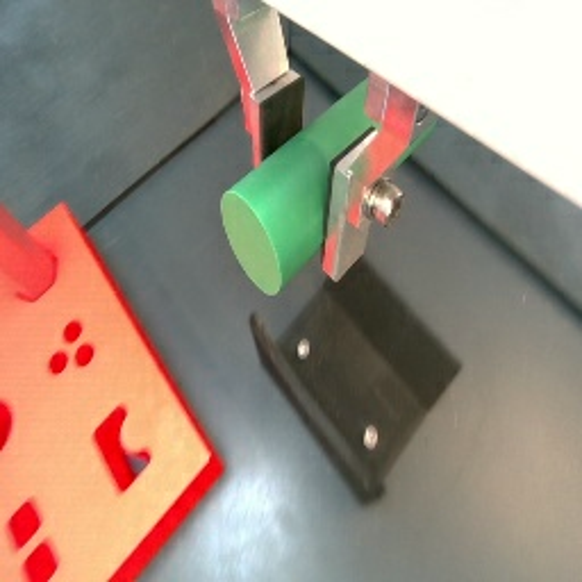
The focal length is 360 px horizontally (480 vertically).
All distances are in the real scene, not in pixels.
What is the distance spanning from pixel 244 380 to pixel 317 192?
0.656 ft

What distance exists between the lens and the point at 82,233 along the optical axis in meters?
0.328

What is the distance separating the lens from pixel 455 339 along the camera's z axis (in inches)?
12.24

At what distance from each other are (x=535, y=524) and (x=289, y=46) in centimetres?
43.9

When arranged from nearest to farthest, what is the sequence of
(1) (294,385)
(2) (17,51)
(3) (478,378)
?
(1) (294,385)
(3) (478,378)
(2) (17,51)

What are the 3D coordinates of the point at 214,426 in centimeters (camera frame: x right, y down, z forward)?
(-5.8, 8.3, 29.7)

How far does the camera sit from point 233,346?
320 mm

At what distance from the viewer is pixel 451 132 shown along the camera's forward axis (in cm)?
34.7

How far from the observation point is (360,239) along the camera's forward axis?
137 mm

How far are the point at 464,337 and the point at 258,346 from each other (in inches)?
7.17

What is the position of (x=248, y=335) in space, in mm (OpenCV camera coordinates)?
(-32, 28, 323)

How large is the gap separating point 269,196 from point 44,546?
0.239 metres

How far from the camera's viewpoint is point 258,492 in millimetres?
278

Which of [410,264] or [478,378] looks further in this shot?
[410,264]

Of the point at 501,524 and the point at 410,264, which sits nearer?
the point at 501,524

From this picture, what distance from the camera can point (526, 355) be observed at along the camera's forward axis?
0.991ft

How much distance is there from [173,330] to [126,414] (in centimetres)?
7.7

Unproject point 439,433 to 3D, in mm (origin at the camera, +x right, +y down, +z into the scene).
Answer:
(125, 84, 285)

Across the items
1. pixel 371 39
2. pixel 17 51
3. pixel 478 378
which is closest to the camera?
pixel 371 39

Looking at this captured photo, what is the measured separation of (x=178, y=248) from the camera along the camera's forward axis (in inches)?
14.13

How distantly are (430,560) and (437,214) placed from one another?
233 mm

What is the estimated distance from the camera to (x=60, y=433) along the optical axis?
252 millimetres
